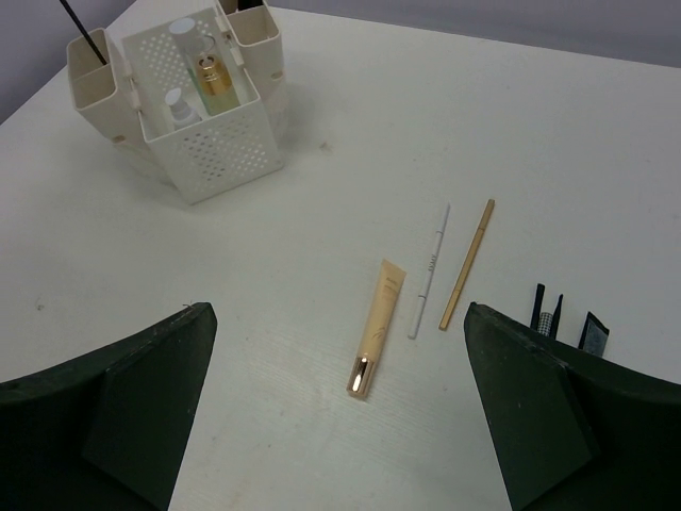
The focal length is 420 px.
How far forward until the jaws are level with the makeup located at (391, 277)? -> 157 mm.
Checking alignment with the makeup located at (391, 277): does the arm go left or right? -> Easy: right.
